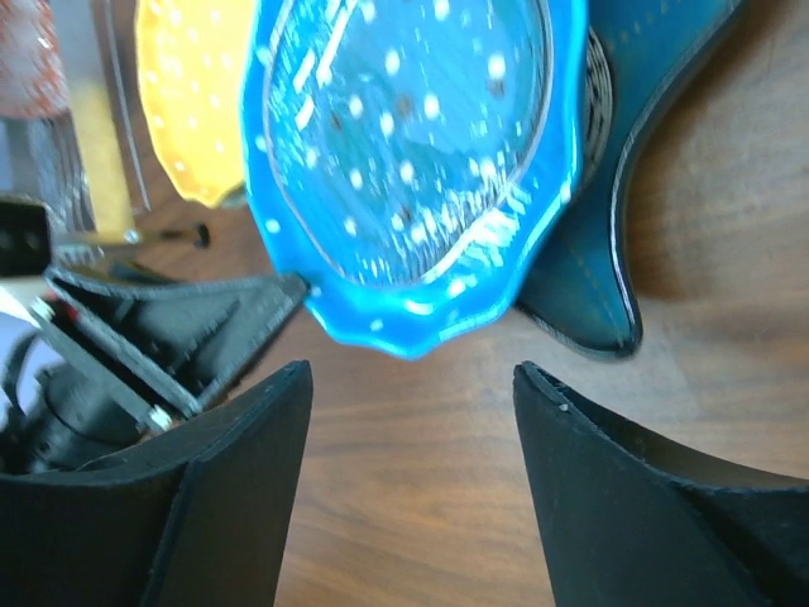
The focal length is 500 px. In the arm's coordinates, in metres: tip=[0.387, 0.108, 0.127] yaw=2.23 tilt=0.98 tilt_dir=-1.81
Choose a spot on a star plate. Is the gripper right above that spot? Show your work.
Star plate: at (607, 190)
Spot straight below the gripper: (576, 320)
Error right in the picture: about 0.028 m
Error up in the picture: about 0.056 m
Picture right, in the arm's axes = (cos(yaw), sin(yaw)) = (cos(2.23), sin(2.23)) = (-0.612, 0.790)
Picture up, in the arm's axes = (-sin(yaw), cos(yaw)) = (-0.790, -0.612)
Move = error right * picture right + error up * picture up = 0.028 * (-0.612, 0.790) + 0.056 * (-0.790, -0.612) = (-0.061, -0.012) m
Goal = tip + move = (0.387, 0.108) + (-0.061, -0.012) = (0.326, 0.096) m
Distance to move = sqrt((-0.061)^2 + (-0.012)^2) = 0.062 m
Lined up (within 0.02 m)? 0.062 >= 0.02, so no
